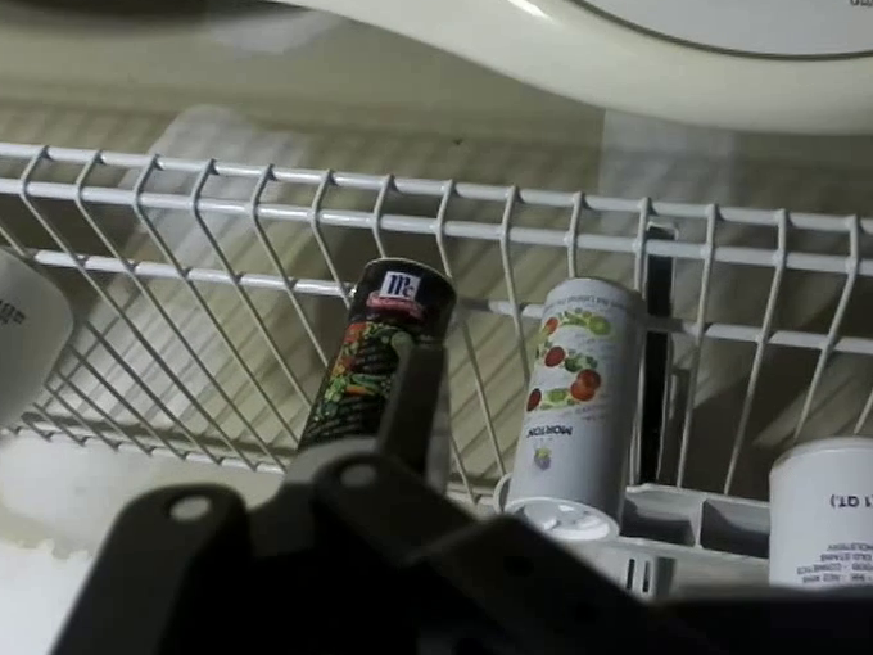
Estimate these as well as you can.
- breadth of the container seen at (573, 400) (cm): 4
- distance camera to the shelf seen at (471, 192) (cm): 37
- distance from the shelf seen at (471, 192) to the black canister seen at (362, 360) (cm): 8
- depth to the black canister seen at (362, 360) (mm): 344
